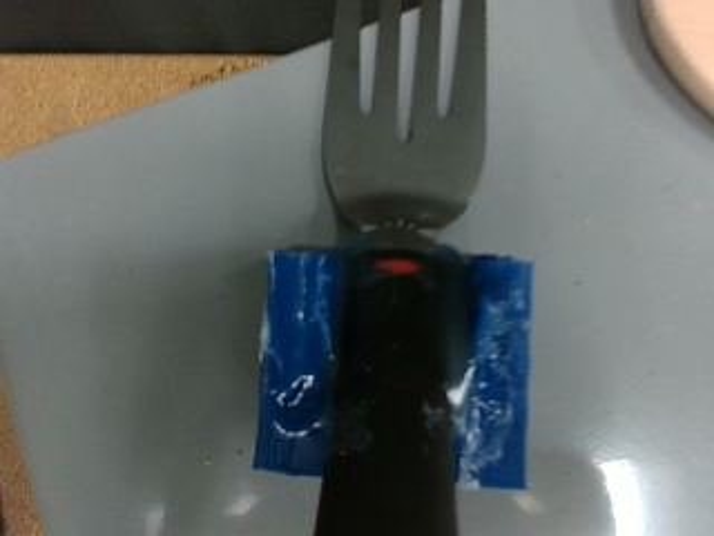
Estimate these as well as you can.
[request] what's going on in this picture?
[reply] a fork with a black handle lies across a shiny blue block on a smooth grey surface, with a speckled tan surface showing at the left.
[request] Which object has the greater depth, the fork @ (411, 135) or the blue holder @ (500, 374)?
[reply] the fork
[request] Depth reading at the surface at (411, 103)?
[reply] around 185 mm
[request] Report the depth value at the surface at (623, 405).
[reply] around 165 mm
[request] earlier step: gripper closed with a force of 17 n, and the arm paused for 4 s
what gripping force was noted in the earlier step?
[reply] 17 n
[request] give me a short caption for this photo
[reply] black-handled fork over a blue block
